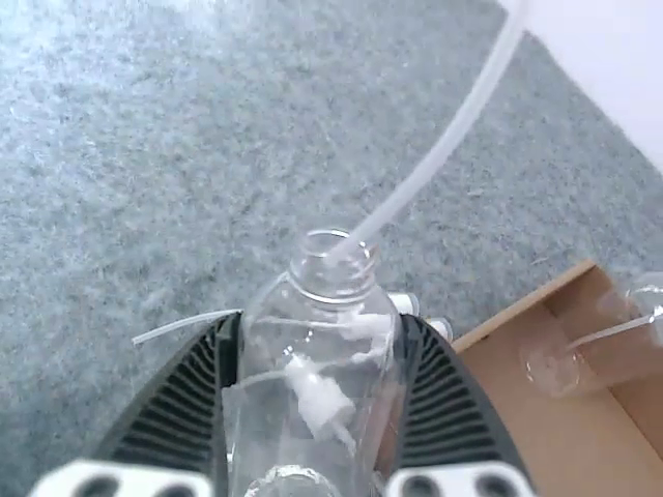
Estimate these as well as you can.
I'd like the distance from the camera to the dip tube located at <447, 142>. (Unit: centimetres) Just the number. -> 34
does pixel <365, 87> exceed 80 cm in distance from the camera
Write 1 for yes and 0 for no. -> 0
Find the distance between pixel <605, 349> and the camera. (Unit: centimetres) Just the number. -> 27
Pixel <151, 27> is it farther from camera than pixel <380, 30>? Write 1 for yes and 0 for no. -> 0
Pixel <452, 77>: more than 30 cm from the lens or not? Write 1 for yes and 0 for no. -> 1
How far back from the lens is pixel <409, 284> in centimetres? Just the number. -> 28
